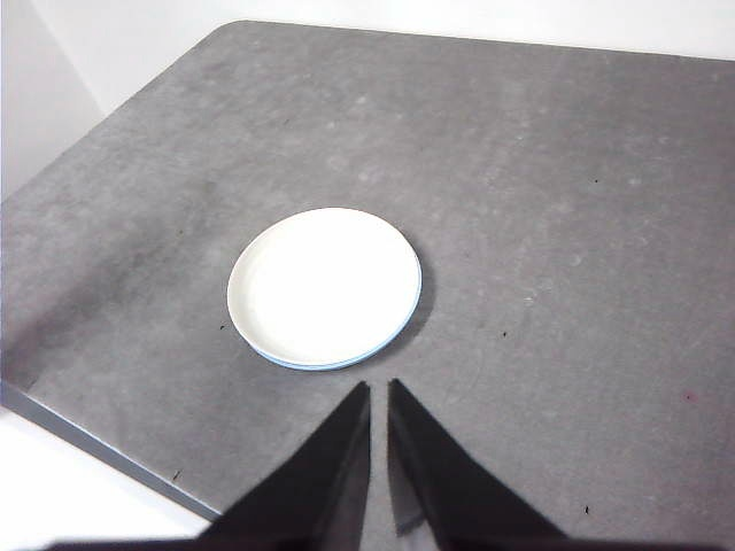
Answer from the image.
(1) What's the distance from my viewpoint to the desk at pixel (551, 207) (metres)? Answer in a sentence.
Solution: I'd estimate 0.592 m.
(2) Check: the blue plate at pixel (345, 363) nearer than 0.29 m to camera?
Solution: nope
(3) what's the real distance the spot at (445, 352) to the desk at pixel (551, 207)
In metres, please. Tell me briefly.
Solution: About 0.224 m.
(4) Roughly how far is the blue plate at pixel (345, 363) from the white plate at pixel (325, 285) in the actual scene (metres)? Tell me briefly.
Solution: Around 0.103 m, point to point.
